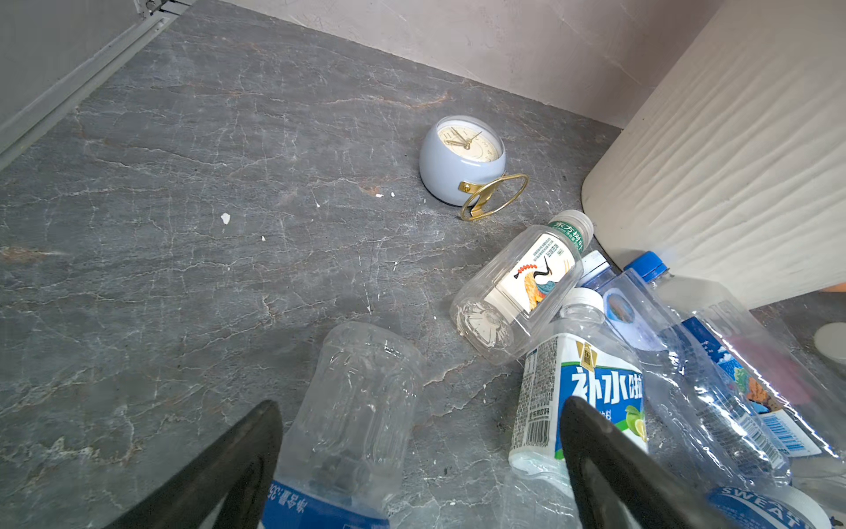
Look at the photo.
Operator: To tap the alarm clock on the edge nearest to the gripper, which edge should the gripper aim for, right or left as seen by the camera?
Robot: Left.
Operator: Applying a synthetic depth-of-field filter focused right near the lens, which would lose less detail, the alarm clock or the bottle at [506, 302]?
Robot: The bottle.
Operator: Assuming they are the same real size, which would fill less of this camera's frame, the alarm clock or the bottle at [506, 302]?
Robot: The alarm clock.
